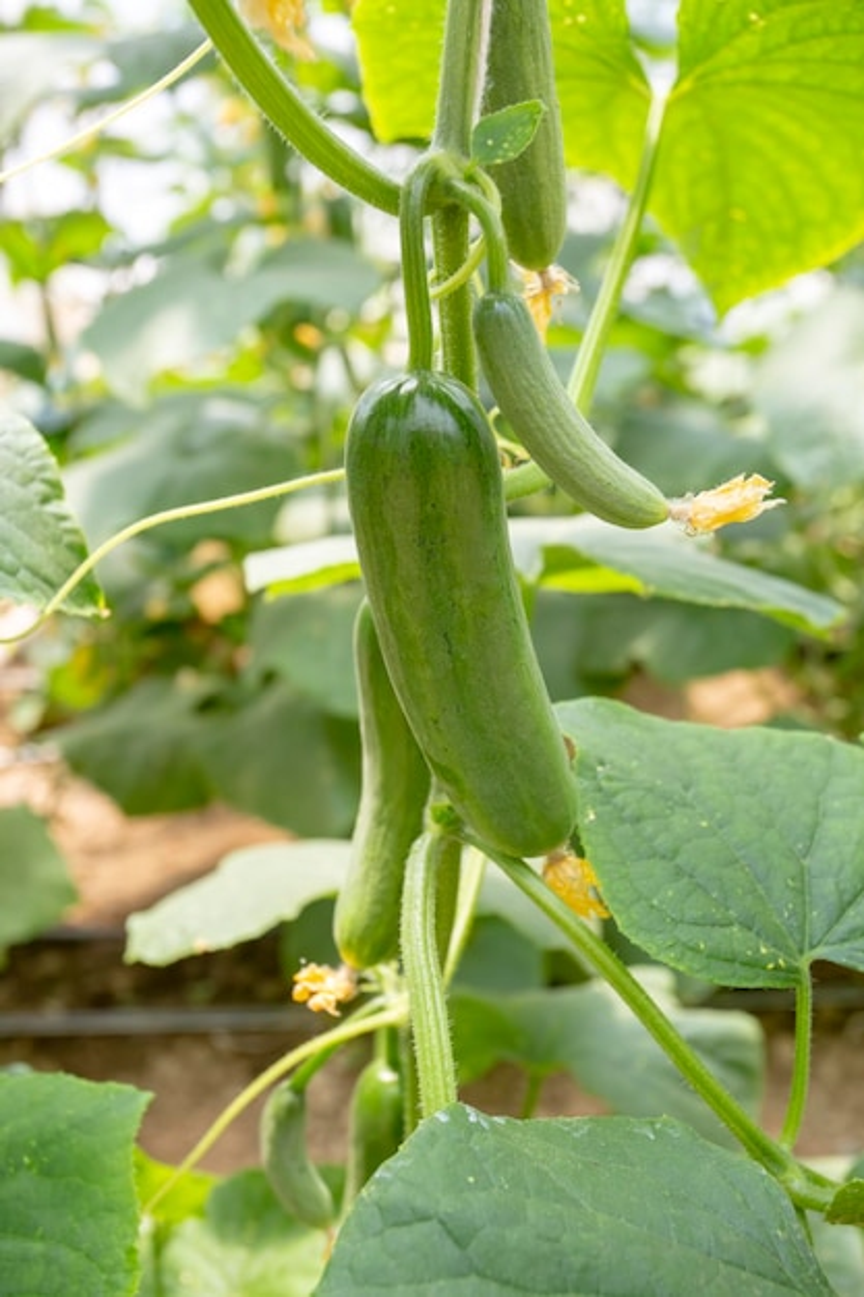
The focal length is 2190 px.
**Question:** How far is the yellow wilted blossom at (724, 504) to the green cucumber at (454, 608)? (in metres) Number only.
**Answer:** 0.090

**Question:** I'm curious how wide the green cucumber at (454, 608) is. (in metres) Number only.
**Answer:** 0.039

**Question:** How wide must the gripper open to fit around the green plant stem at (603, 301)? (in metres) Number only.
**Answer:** 0.008

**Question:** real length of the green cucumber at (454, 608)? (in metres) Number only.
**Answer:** 0.135

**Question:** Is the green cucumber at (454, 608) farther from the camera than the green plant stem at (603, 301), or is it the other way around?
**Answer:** green plant stem

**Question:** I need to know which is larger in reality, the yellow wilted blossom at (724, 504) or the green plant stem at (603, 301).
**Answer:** green plant stem

